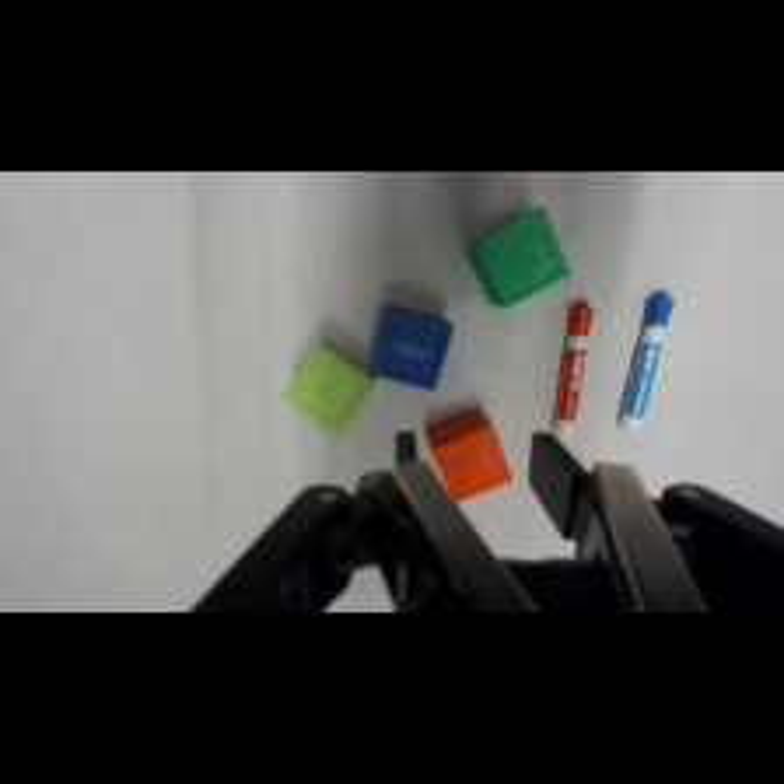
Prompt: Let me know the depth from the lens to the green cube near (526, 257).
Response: Roughly 325 mm

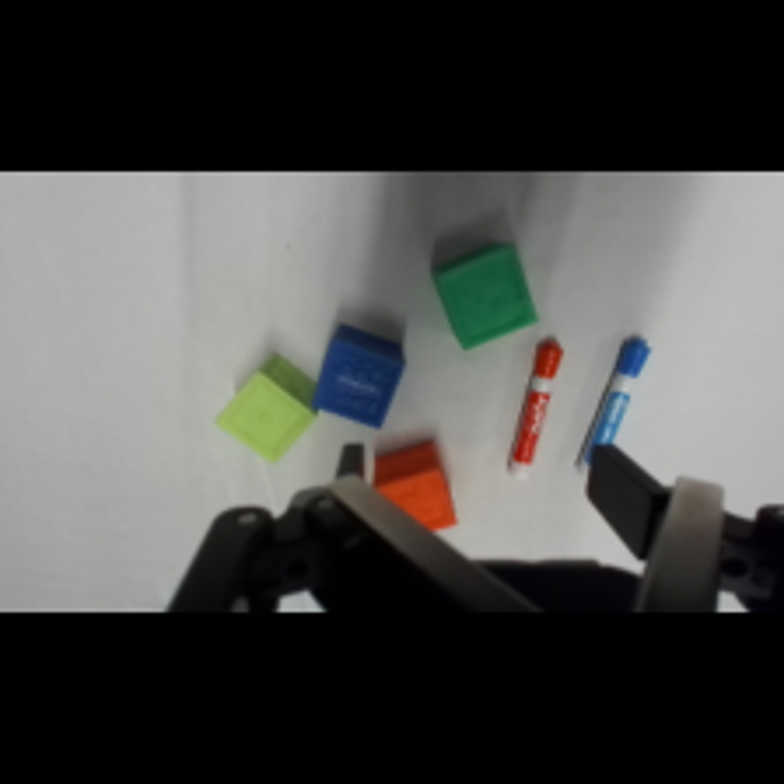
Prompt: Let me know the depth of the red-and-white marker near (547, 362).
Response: Roughly 350 mm

